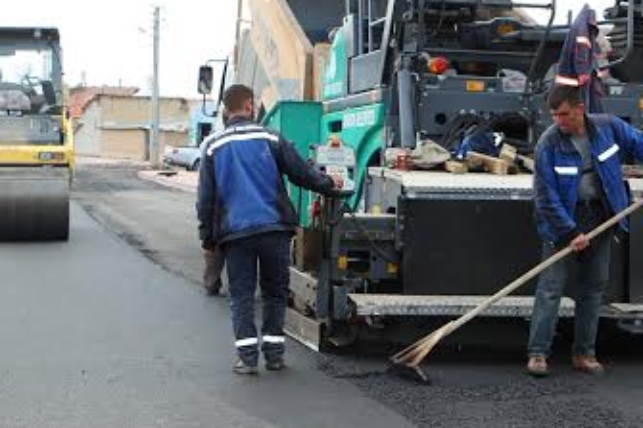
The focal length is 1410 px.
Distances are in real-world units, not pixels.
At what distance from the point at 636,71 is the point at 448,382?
2809 millimetres

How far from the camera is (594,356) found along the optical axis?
27.5ft

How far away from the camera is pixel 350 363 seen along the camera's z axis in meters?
8.49

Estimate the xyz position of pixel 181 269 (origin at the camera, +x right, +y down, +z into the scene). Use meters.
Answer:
(-1.48, 0.59, 14.98)

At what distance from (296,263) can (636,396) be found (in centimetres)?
311

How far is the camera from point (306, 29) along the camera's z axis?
489 inches

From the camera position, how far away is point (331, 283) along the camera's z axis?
27.6ft

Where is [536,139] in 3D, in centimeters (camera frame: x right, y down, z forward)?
(142, -49, 930)

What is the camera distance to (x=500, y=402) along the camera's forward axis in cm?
735

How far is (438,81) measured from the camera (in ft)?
29.9

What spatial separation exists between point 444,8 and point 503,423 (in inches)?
129

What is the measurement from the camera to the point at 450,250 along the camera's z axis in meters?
8.45

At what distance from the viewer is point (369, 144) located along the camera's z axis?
957 centimetres

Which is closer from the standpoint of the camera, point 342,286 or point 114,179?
point 342,286

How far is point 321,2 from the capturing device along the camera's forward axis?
42.2 feet

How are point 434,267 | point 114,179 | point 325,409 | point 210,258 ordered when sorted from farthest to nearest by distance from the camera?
point 114,179
point 210,258
point 434,267
point 325,409

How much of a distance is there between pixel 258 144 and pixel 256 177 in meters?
0.19

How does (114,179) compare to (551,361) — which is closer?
(551,361)

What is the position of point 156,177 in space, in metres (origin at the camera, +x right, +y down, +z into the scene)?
(-5.71, -1.26, 49.03)

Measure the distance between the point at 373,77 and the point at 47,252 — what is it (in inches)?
326

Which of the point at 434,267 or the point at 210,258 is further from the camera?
the point at 210,258

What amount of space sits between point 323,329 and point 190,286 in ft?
15.5

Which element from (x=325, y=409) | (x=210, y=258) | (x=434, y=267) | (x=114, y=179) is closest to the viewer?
(x=325, y=409)
